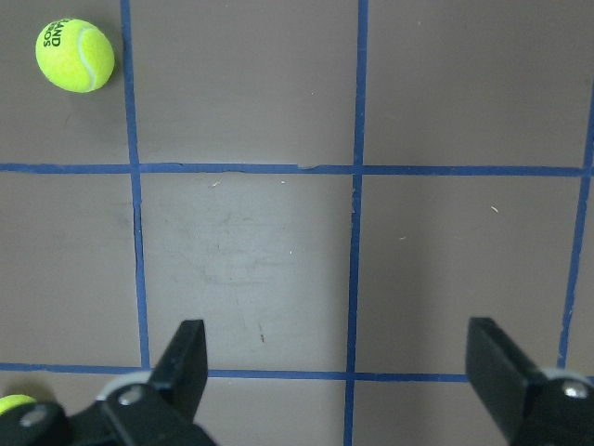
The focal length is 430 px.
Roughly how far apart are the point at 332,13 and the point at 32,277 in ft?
1.434

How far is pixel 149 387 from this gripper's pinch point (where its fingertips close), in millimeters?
73

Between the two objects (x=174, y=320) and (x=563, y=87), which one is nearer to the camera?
(x=563, y=87)

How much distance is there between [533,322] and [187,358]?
0.471 meters

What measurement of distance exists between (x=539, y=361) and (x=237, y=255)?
365 mm

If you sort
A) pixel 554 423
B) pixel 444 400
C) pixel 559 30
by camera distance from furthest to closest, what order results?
pixel 444 400 → pixel 559 30 → pixel 554 423

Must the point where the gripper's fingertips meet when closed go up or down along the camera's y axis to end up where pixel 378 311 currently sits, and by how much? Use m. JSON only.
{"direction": "down", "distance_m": 0.063}

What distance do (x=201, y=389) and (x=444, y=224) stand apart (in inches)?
15.00

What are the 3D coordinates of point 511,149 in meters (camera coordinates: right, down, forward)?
(0.216, -0.075, 0.452)

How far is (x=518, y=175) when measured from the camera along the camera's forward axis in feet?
1.498

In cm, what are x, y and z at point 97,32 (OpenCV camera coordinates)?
(-19.5, -17.7, 40.8)

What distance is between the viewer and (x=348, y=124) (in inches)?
17.78

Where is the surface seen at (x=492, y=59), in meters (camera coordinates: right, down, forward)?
(0.189, -0.163, 0.436)

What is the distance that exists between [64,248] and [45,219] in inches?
1.46

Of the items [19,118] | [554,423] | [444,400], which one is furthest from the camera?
[444,400]

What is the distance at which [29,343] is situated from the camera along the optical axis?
0.509m

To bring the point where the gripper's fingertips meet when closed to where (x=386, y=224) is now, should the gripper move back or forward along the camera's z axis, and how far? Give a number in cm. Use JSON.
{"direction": "forward", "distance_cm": 31.1}

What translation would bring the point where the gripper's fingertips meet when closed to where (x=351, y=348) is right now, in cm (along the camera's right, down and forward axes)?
(4.2, 10.8, 33.9)

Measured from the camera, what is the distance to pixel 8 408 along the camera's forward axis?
48.2 centimetres

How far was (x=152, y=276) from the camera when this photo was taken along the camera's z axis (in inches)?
19.24

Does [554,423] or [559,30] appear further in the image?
[559,30]

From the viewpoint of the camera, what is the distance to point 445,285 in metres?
0.481

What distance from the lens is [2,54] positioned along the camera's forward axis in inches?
17.65

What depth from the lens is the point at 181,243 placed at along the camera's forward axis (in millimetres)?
481

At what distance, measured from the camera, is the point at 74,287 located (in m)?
0.494

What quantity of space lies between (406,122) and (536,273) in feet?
0.725

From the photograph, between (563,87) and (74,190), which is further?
(74,190)
